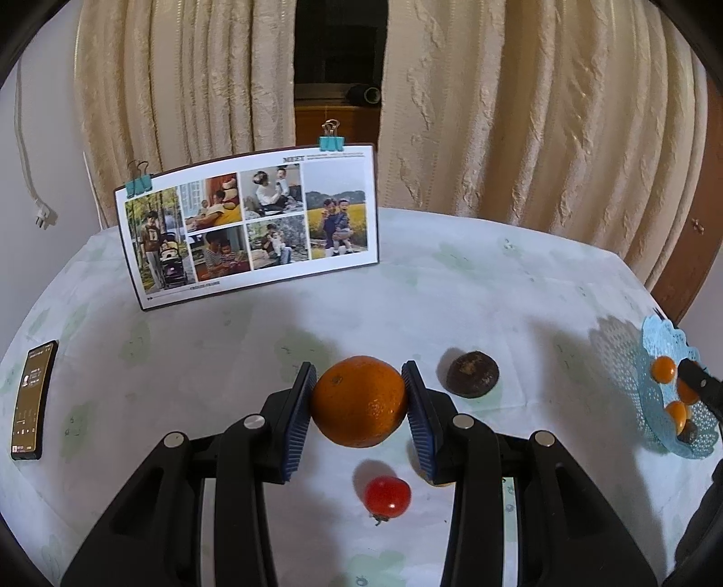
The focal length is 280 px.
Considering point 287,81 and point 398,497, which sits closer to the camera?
point 398,497

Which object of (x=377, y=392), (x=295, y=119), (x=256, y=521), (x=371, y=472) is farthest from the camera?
(x=295, y=119)

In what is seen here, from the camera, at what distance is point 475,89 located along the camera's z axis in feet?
1.255

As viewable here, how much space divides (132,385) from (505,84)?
2.710 ft

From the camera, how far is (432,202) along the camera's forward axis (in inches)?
23.87

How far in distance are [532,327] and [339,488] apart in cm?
25.3

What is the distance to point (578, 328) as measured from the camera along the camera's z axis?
263 mm

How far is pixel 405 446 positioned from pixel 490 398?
8.5 centimetres

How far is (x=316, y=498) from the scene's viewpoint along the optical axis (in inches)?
5.62

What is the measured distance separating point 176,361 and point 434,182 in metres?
0.591

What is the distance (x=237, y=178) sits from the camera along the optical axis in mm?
241

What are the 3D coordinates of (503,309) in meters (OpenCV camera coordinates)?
(0.165, 0.013, 0.284)

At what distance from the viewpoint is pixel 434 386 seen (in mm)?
213

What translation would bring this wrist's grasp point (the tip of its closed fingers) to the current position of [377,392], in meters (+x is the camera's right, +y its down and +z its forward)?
(0.007, -0.002, -0.038)

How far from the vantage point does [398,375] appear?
0.338 feet

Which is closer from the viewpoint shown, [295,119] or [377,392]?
[377,392]

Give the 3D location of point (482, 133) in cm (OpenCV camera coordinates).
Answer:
(24.3, -32.0, 43.2)

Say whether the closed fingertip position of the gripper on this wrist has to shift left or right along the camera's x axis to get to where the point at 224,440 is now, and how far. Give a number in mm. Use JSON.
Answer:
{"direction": "left", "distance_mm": 36}

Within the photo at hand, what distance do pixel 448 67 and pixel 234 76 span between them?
41.9 centimetres

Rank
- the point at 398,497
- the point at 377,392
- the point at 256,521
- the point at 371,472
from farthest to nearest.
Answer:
1. the point at 371,472
2. the point at 398,497
3. the point at 377,392
4. the point at 256,521

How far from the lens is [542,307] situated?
0.289 metres

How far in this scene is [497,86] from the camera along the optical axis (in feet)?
1.188

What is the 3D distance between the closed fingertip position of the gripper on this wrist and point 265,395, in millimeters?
107

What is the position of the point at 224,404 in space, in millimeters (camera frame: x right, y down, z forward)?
(-104, 83, 188)

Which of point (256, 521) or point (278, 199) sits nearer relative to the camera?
point (256, 521)

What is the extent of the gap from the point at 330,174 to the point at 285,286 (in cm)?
13.1

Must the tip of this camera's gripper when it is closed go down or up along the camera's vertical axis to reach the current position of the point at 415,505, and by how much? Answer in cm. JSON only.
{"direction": "down", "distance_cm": 9.9}
